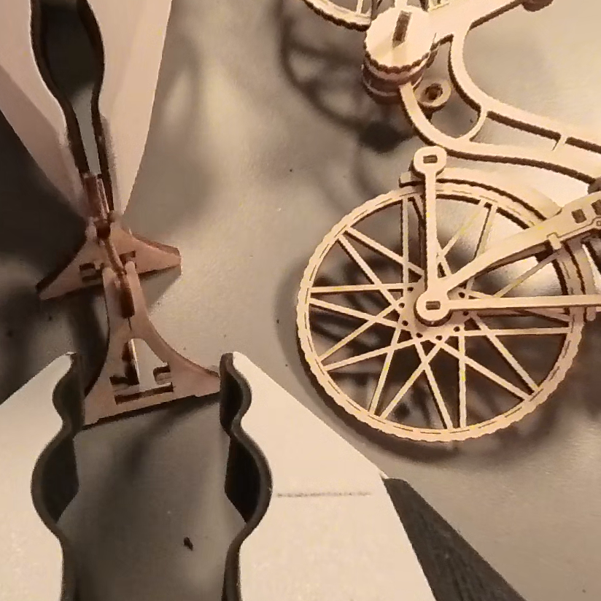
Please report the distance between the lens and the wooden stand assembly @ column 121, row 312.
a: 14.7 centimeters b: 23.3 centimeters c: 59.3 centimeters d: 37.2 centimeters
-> a
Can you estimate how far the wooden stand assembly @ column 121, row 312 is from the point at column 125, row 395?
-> 2.2 centimeters
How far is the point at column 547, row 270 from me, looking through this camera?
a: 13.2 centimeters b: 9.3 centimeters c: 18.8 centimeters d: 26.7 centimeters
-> c
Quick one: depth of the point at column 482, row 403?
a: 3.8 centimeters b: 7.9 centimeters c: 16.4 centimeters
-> c
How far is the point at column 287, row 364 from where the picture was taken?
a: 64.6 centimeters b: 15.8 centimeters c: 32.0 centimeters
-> b
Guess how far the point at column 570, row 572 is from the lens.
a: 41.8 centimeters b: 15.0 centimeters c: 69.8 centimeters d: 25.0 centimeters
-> b
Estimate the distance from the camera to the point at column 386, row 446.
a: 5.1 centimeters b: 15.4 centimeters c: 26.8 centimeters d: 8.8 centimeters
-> b
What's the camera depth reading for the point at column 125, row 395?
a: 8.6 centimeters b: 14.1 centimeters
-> b
